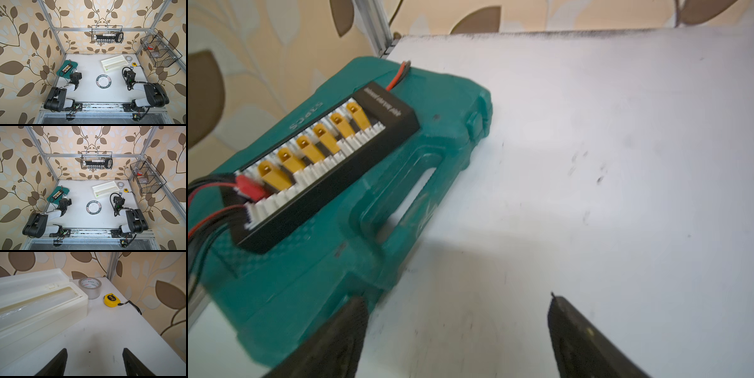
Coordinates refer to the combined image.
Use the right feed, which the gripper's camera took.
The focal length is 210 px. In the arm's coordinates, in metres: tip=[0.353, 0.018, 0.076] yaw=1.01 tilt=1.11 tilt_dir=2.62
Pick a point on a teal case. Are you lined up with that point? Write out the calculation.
Teal case: at (352, 195)
Going straight down, the gripper lands at: (467, 324)
Offset right in the image ~ -0.078 m
Offset up in the image ~ 0.072 m
Image right, in the arm's axes = (cos(yaw), sin(yaw)) = (cos(1.01), sin(1.01)) = (0.532, 0.847)
Image up, in the arm's axes = (-sin(yaw), cos(yaw)) = (-0.847, 0.532)
Move = offset right * image right + offset up * image up = -0.078 * (0.532, 0.847) + 0.072 * (-0.847, 0.532) = (-0.102, -0.028) m
Goal = tip + move = (0.353, 0.018) + (-0.102, -0.028) = (0.251, -0.010) m
Length of the move = sqrt((-0.102)**2 + (-0.028)**2) = 0.106 m
Lined up (within 0.02 m)? 0.106 >= 0.02, so no
